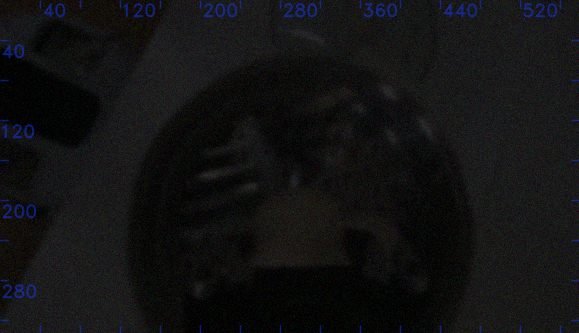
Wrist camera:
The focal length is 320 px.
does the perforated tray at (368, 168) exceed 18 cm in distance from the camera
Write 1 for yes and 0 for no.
1
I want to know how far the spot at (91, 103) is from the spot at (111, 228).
My estimate is 65.1 cm.
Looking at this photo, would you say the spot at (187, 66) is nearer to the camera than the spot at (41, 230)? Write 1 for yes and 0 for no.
1
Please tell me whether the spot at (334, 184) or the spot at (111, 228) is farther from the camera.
The spot at (111, 228), by depth.
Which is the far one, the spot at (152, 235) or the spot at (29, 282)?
It would be the spot at (29, 282).
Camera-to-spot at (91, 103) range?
Approximately 94.4 cm.
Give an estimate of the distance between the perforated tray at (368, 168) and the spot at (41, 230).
It's about 122.6 cm.
